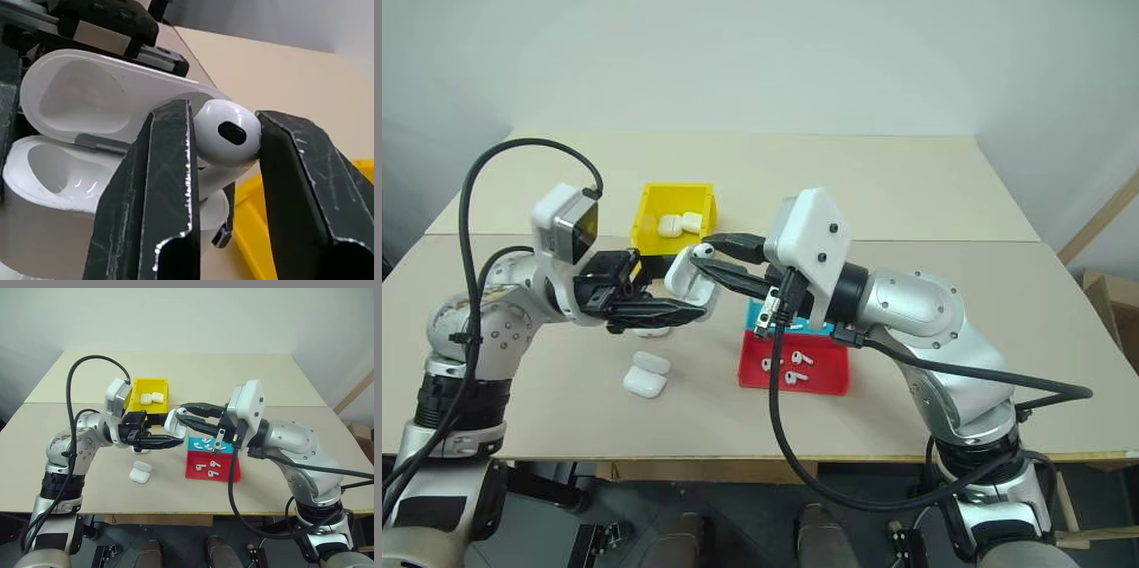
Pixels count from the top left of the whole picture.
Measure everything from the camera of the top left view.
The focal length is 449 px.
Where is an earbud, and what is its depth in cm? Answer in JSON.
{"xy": [227, 131], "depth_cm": 9.4}
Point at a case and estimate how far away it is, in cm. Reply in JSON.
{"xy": [80, 161], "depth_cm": 10.9}
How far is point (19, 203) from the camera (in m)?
0.092
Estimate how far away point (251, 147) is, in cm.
9.4
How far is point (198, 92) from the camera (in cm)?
12.3
